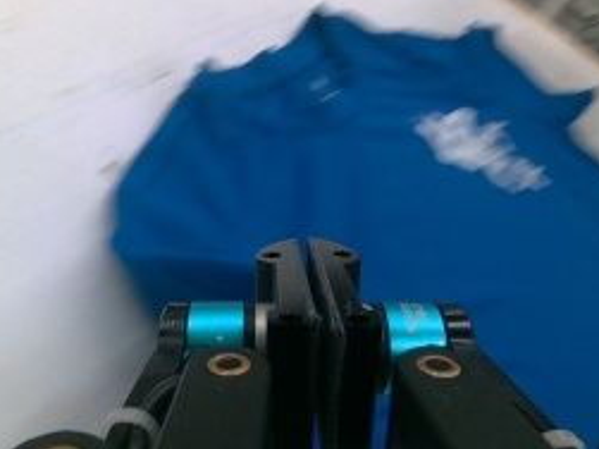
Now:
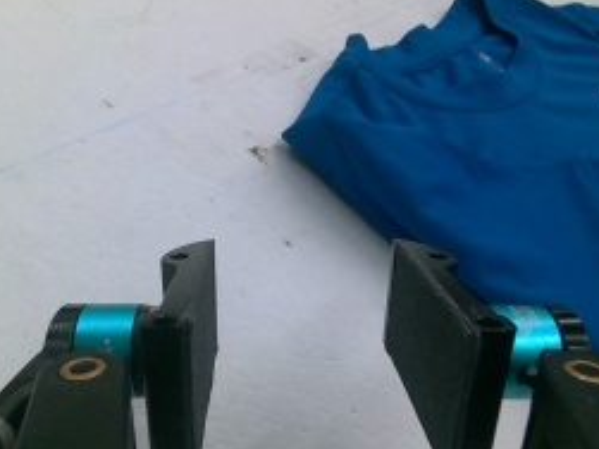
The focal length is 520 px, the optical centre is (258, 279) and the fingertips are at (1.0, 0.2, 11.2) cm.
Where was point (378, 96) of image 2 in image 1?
[222, 119]
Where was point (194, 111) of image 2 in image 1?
[54, 127]
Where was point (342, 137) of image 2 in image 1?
[187, 158]
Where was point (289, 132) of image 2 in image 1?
[141, 152]
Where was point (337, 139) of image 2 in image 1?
[182, 161]
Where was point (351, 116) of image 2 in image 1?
[197, 138]
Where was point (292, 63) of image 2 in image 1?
[151, 80]
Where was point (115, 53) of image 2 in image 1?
out of view
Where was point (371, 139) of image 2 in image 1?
[213, 161]
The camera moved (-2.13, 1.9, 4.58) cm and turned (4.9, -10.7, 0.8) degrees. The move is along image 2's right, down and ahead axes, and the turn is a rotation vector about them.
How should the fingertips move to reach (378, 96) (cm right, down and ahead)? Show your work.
In image 1: (222, 119)
Lens distortion: small
Without the rotation = (222, 119) rotated by (-4.9, 10.7, -0.8) degrees = (317, 166)
Disparity in y = 166 − 96 = 70 px
Pixels from centre = 166 − 279 = -113 px
Depth = (focal length × move down − pixels from centre × move ahead) / disparity = (520 × 1.9 − (-113) × 4.58) / 70 = (988 − (-517.54)) / 70 = 1505.54 / 70 = 21.5 cm
Right of the camera = (x − centre x) × depth / focal length = (378 − 258) × 21.5 / 520 = 5.0 cm
Down from the camera = (y − centre y) × depth / focal length = (96 − 279) × 21.5 / 520 = -7.6 cm
Offset = (right, down, depth) − fingertips = (5.0, -7.6, 21.5) − (1.0, 0.2, 11.2) = (4.0, -7.8, 10.3) cm
Between the fingers? no
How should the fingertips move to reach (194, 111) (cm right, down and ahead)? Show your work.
In image 1: (54, 127)
Lens distortion: small
Without the rotation = (54, 127) rotated by (-4.9, 10.7, -0.8) degrees = (161, 183)
Disparity in y = 183 − 111 = 72 px
Pixels from centre = 183 − 279 = -96 px
Depth = (focal length × move down − pixels from centre × move ahead) / disparity = (520 × 1.9 − (-96) × 4.58) / 72 = (988 − (-439.68)) / 72 = 1427.68 / 72 = 19.8 cm
Right of the camera = (x − centre x) × depth / focal length = (194 − 258) × 19.8 / 520 = -2.4 cm
Down from the camera = (y − centre y) × depth / focal length = (111 − 279) × 19.8 / 520 = -6.4 cm
Offset = (right, down, depth) − fingertips = (-2.4, -6.4, 19.8) − (1.0, 0.2, 11.2) = (-3.4, -6.6, 8.6) cm
Between the fingers? no
